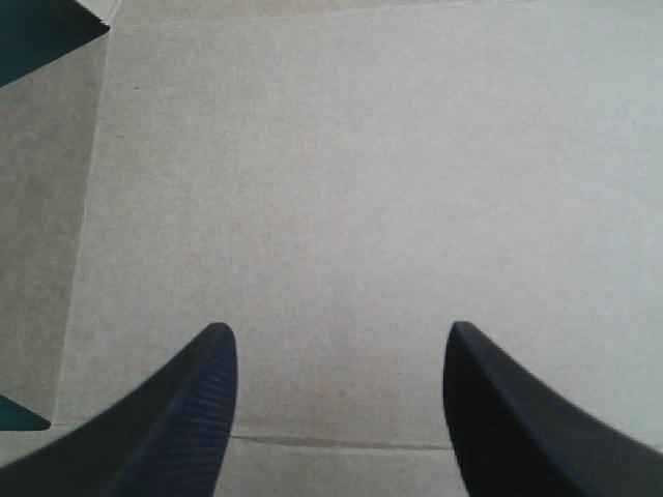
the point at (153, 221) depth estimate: 23.9 cm
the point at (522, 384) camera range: 9.0 cm
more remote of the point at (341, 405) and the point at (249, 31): the point at (249, 31)
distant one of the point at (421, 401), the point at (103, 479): the point at (421, 401)
